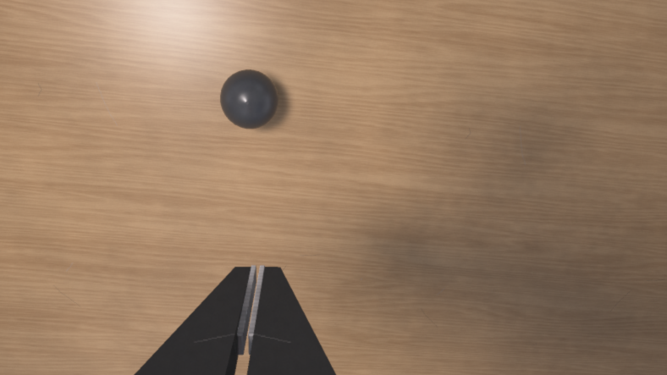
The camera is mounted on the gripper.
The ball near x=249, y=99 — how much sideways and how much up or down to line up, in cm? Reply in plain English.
Pointing the fingers straight at the ball near x=249, y=99 calls for a shift of 1.9 centimeters left and 3.5 centimeters up.

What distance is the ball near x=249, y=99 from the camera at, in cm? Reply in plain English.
The ball near x=249, y=99 sits 26.0 centimeters from the camera.

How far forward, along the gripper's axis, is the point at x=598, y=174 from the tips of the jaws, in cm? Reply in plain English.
In the pointing direction, the distance still to close between the jaws and the point at x=598, y=174 is 21.0 centimeters.

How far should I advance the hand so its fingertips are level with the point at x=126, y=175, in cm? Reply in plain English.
The remaining forward travel before the fingers are even with the point at x=126, y=175 is 20.1 centimeters.

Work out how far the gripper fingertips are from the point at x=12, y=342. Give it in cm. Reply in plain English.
The point at x=12, y=342 is located 35.8 centimeters from the end effector's fingertips.

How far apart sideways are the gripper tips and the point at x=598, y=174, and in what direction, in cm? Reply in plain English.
Taken left-right from the claw, the point at x=598, y=174 is located 25.9 centimeters right.

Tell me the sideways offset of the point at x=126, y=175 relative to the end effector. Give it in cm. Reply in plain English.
The lateral shift required before the jaws line up with the point at x=126, y=175 is 12.0 centimeters left.

